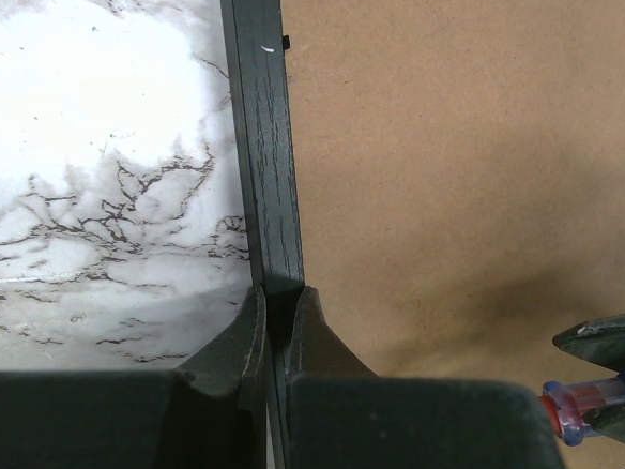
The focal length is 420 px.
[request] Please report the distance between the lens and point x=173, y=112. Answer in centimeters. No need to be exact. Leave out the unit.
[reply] 14
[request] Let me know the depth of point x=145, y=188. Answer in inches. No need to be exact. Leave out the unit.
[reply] 5
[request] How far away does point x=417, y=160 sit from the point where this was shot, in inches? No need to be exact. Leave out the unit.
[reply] 7
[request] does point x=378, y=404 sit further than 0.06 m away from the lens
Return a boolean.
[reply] false
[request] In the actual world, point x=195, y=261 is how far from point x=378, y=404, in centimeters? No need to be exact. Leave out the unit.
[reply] 12
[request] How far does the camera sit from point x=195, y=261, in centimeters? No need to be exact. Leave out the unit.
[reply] 15
